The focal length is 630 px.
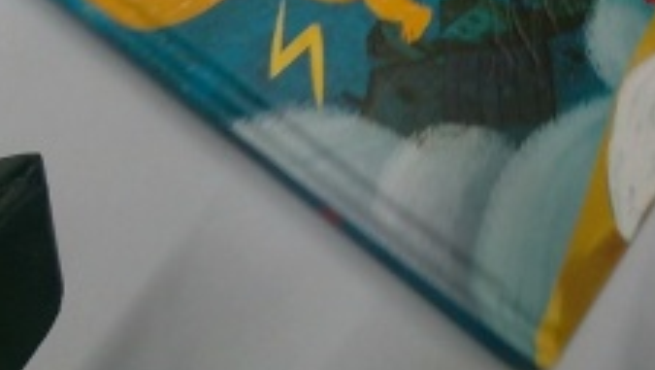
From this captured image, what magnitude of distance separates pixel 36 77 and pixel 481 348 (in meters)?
0.110

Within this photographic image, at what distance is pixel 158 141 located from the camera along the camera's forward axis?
0.135m

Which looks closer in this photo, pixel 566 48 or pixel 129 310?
pixel 129 310

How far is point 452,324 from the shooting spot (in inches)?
4.84

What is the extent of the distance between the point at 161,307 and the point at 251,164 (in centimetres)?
3.4

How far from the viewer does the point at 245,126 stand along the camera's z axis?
0.437 feet

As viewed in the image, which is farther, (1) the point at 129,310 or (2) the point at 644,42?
(2) the point at 644,42

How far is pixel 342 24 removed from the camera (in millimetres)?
143

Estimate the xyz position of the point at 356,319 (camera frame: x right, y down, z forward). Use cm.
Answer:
(0.6, 2.6, 12.2)

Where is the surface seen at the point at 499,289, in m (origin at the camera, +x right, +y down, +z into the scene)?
(0.034, 0.021, 0.125)

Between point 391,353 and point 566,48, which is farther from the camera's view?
point 566,48

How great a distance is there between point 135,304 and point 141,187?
0.080 ft

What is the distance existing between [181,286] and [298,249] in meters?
0.024

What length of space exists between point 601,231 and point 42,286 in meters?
0.105

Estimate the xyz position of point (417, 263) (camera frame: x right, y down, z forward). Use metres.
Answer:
(0.018, 0.016, 0.125)

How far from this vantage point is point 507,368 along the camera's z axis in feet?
0.395

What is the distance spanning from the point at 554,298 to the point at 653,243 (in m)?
0.027

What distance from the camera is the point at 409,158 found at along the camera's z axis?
13.2cm

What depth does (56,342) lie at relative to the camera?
0.117 meters

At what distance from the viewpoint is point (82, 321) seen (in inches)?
4.68

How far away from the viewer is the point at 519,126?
136 mm
